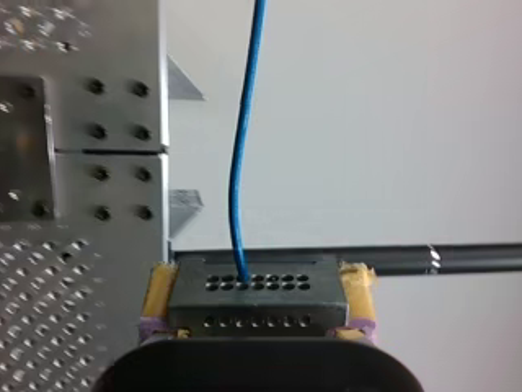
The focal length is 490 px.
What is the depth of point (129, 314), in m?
0.393
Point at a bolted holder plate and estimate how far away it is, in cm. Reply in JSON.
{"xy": [10, 149], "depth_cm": 33.4}
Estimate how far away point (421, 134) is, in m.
0.448
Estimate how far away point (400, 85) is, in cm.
43.1
